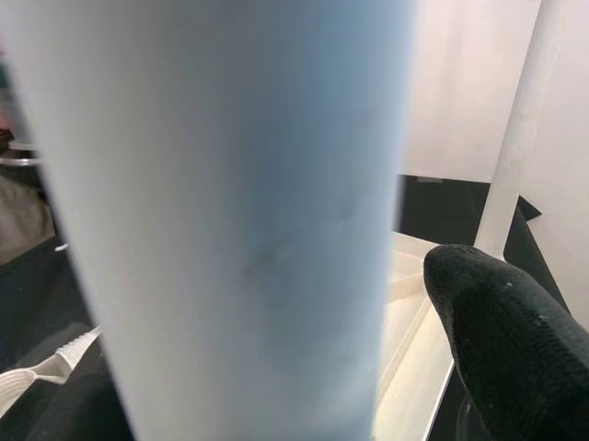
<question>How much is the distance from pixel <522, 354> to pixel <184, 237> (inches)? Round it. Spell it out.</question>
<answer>Two inches.</answer>
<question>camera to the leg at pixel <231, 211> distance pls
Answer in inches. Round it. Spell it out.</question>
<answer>Two inches.</answer>
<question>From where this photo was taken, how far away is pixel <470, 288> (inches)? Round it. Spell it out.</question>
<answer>Three inches.</answer>
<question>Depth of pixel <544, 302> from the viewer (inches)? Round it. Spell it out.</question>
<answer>Three inches.</answer>
